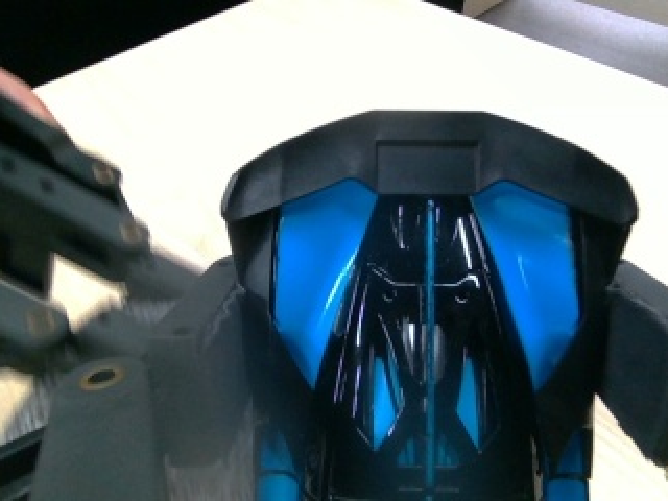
1. Is point <291, 309> at less than 200 mm from the camera?
A) Yes
B) No
A
2. Let me know the depth of the car @ <428, 314>.
A) 141 mm
B) 42 mm
C) 259 mm
D) 77 mm
D
3. When you look at this photo, can you tell me which of the two, point <616, 397> or point <132, 180>, is positioned farther away from the camera that took it?
A) point <616, 397>
B) point <132, 180>
B
4. between point <117, 136> and point <525, 241> which is further from camera
A) point <525, 241>
B) point <117, 136>
B
5. Distance of point <132, 180> relative to the car @ <428, 314>?
A) 610 mm
B) 1176 mm
C) 316 mm
C
6. Compare the depth of point <159, 182> and point <3, 412>. Which is farther?
A) point <3, 412>
B) point <159, 182>
B
7. What's the distance between point <525, 241> and point <291, 309>?
A) 41 mm
B) 58 mm
A
8. Using depth, how far is point <616, 397> from point <117, 136>?
A) 226 mm
B) 395 mm
C) 129 mm
B
